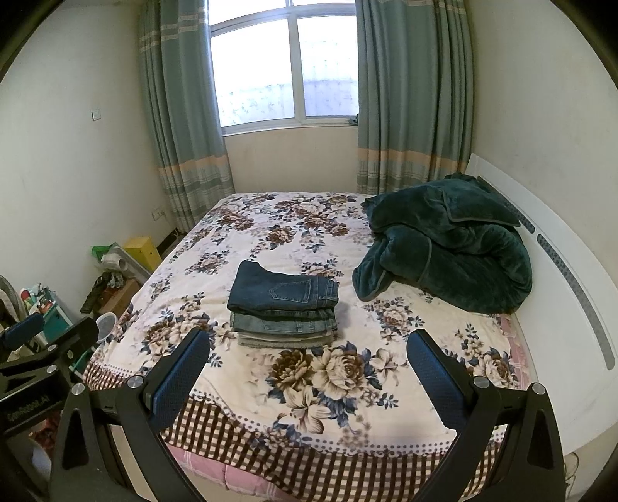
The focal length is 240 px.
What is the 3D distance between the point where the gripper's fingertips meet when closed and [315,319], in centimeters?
51.8

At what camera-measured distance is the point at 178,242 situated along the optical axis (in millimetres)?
2153

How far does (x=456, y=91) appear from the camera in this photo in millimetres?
1067

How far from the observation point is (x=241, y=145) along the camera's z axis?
170.1 cm

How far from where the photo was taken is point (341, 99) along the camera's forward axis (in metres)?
1.523

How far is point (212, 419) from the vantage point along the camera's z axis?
0.502m

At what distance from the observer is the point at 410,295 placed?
875mm

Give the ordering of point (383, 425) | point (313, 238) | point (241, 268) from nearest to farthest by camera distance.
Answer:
1. point (383, 425)
2. point (241, 268)
3. point (313, 238)

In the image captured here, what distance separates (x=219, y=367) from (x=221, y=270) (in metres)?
0.493

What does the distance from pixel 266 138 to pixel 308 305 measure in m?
1.525

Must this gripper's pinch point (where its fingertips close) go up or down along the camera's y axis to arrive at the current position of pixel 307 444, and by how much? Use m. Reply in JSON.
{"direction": "down", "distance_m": 0.435}

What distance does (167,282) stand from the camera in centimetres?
98.1

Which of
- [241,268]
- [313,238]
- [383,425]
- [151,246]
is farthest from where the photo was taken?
[151,246]

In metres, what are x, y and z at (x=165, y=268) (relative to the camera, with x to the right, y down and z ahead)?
(-0.772, 0.049, 1.080)

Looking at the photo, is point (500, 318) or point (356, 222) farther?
point (356, 222)

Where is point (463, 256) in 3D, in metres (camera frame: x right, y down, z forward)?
(0.618, -0.012, 0.809)

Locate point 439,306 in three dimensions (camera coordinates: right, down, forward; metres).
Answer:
(0.508, 0.186, 0.817)

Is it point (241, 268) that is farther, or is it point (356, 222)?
point (356, 222)

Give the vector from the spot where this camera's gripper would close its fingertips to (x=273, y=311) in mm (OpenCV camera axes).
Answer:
(-103, 105, 489)

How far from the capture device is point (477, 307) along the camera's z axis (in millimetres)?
761

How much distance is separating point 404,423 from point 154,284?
1185mm

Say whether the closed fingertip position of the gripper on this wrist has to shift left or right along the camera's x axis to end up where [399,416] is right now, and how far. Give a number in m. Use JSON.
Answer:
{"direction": "right", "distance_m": 0.240}

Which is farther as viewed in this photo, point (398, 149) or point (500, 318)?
point (398, 149)

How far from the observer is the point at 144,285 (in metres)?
0.983

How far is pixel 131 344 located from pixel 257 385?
1.849 ft

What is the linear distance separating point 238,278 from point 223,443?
488mm

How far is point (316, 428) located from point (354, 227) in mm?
991
